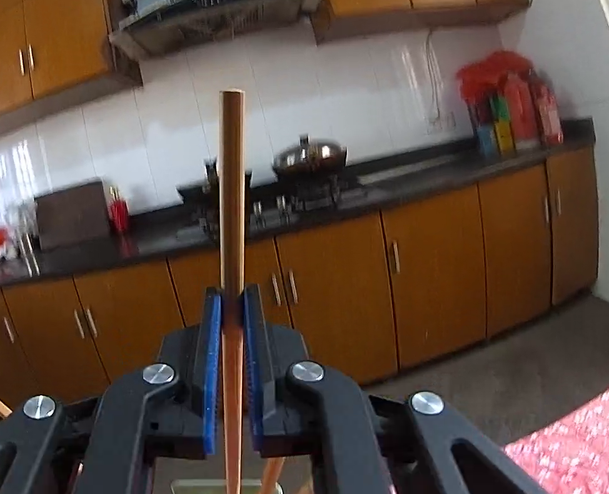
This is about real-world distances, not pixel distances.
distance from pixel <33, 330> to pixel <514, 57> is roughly nine feet
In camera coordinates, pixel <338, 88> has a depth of six feet.
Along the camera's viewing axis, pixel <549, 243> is five feet out.
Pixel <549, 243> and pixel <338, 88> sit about four feet from each other.
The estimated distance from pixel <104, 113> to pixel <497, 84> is seven feet.
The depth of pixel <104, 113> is six feet.
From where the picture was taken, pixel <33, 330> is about four feet away.
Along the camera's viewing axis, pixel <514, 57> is six feet out.
